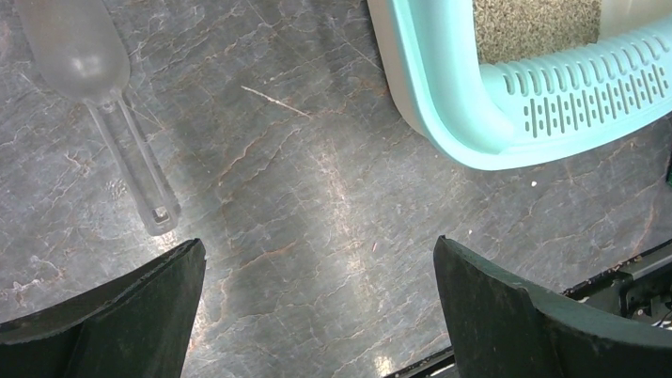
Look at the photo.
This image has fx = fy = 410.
For the litter box at [512, 114] to end up horizontally centred in the image, which way sideways does it need to move? Format: JSON
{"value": "left"}
To end up at the litter box at [512, 114], should the scoop at [81, 57] be nudged left or right? Format: JSON
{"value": "right"}
